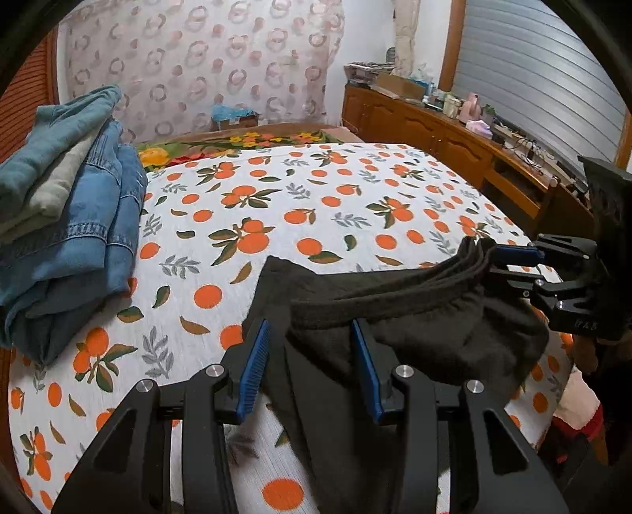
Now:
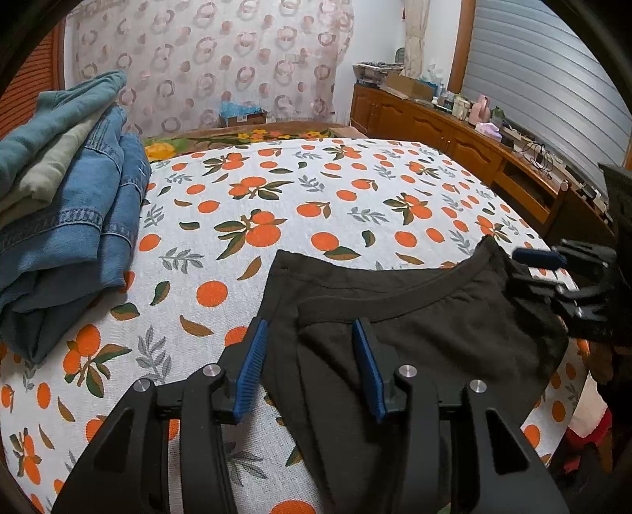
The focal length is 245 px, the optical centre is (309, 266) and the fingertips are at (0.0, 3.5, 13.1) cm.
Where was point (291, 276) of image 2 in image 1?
[280, 277]
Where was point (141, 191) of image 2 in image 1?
[139, 201]
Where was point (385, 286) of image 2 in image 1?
[366, 287]
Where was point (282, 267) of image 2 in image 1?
[272, 270]
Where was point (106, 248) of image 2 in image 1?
[111, 257]
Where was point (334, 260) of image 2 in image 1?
[317, 264]
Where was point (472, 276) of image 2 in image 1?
[460, 275]
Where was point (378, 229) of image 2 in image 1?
[360, 233]
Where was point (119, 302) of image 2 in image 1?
[124, 306]
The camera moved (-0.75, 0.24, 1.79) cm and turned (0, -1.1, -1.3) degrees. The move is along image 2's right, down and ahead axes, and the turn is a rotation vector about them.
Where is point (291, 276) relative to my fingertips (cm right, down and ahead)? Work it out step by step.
In image 1: (280, 277)
Lens distortion: small
Corrected for the turn = (280, 277) rotated by (0, 1.1, 1.3) degrees = (285, 276)
Disparity in x = 285 - 291 = -6 px, too small to triangulate
Estimated depth ≈ 14.2 cm
Right of the camera = (x - centre x) · depth / focal length = (291 - 309) · 14.2 / 245 = -1.0 cm
Down from the camera = (y - centre y) · depth / focal length = (276 - 266) · 14.2 / 245 = 0.6 cm
Offset = (right, down, depth) - fingertips = (-1.0, 0.6, 14.2) - (0.0, 3.5, 13.1) = (-1.0, -2.9, 1.1) cm
If I closed now, would that point be between the fingertips? no
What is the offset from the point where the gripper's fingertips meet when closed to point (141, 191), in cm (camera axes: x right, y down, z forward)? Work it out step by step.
In image 1: (139, 201)
Lens distortion: too large to triangulate
Estimated depth ≈ 18.6 cm
Right of the camera ≈ -16.2 cm
Down from the camera ≈ -7.2 cm
Offset = (right, down, depth) - fingertips = (-16.2, -7.2, 18.6) - (0.0, 3.5, 13.1) = (-16.2, -10.7, 5.5) cm
If I closed now, would that point be between the fingertips? no
